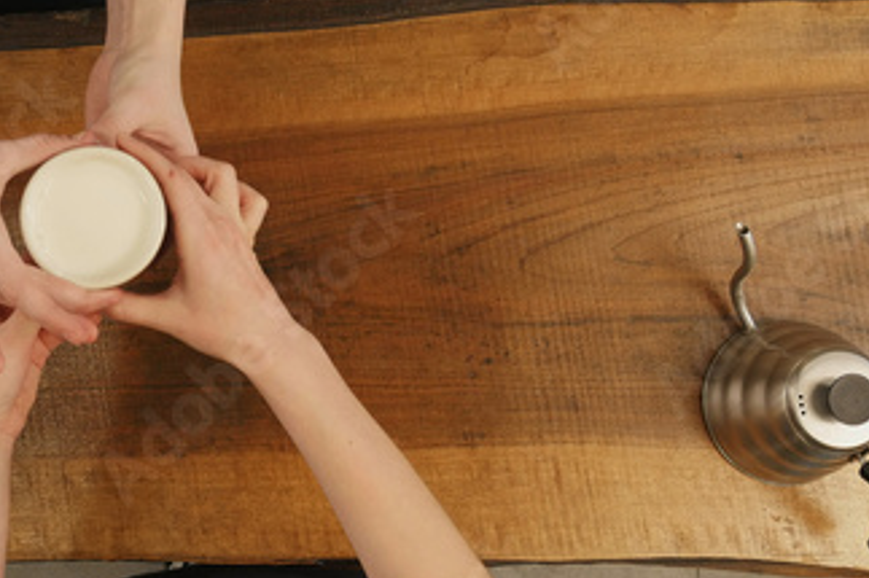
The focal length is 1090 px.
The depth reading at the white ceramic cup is 0.69 metres.
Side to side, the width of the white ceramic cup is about 0.09 metres.
